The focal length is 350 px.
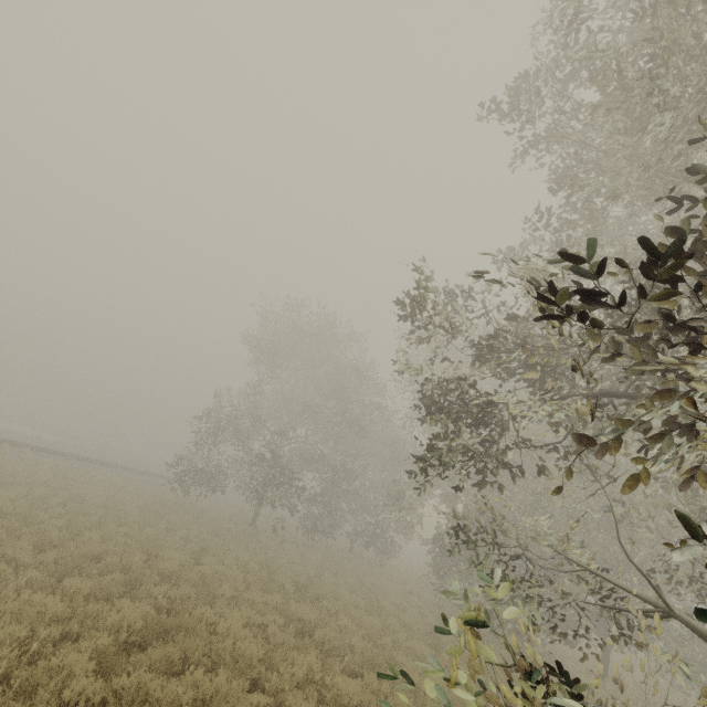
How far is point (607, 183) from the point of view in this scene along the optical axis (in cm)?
625

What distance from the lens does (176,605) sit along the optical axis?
8398mm

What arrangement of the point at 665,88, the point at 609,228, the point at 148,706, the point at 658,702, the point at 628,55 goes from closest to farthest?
the point at 665,88, the point at 148,706, the point at 628,55, the point at 609,228, the point at 658,702

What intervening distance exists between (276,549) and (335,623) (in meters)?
10.0

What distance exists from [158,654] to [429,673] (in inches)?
233

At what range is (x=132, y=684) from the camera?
548 cm

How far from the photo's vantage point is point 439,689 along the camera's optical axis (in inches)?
86.0

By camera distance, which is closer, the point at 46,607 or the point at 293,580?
the point at 46,607

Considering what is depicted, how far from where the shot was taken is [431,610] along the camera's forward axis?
56.5 feet

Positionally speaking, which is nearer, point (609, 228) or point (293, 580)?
point (609, 228)

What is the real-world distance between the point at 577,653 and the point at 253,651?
2014cm

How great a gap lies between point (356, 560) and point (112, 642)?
2248cm

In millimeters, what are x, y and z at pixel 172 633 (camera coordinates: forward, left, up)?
(6852, 3501, -5428)

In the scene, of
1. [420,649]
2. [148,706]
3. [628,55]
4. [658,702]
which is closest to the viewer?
[148,706]

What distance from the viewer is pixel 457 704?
836cm

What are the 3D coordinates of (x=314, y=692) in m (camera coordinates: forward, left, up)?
(6.92, 0.77, -6.63)

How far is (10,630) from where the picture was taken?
5.23 meters

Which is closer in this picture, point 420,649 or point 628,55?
point 628,55

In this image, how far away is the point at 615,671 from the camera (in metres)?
4.24

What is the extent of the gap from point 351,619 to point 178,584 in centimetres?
601

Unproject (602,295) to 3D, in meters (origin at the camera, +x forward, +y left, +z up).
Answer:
(1.92, -1.35, 0.31)
